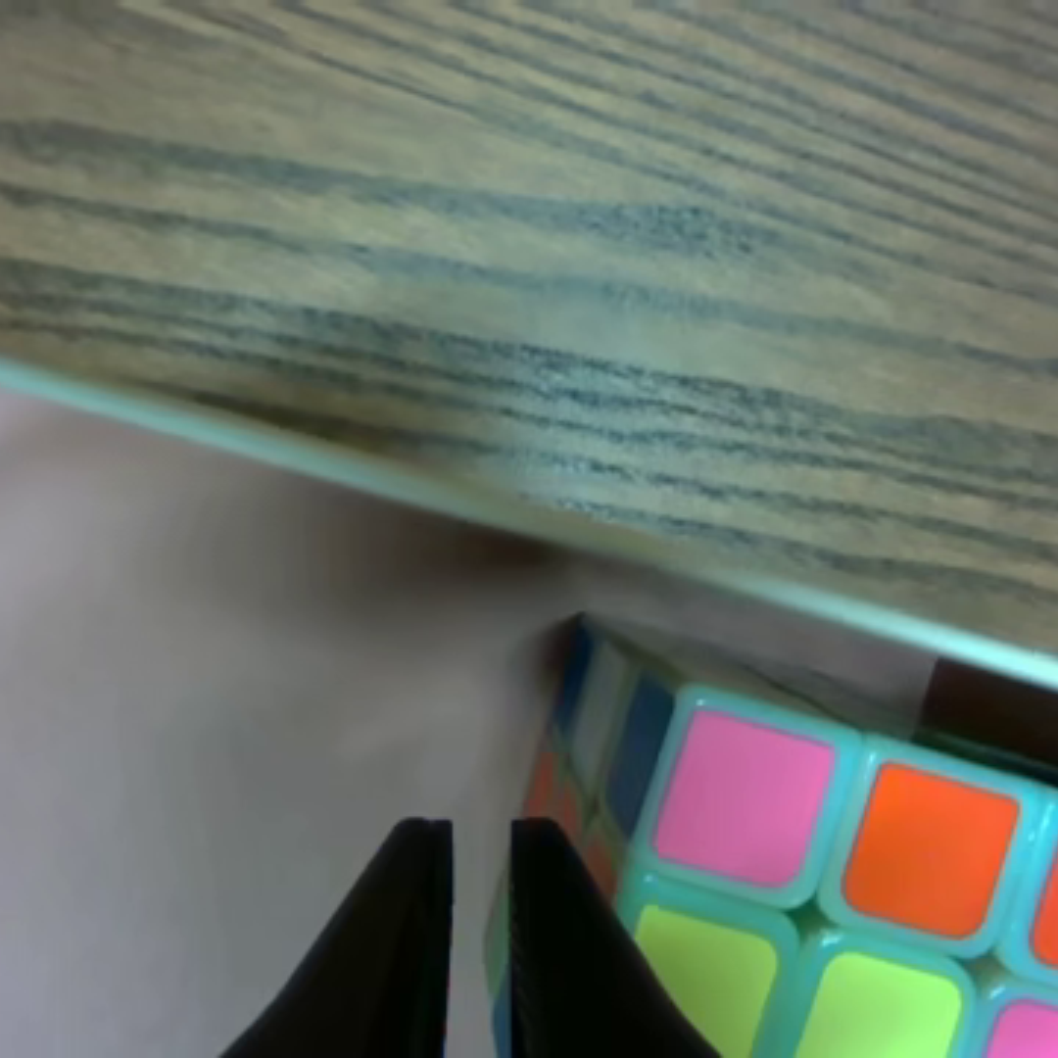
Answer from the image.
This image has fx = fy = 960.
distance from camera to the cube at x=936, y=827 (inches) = 3.6
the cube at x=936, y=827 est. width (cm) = 1.9
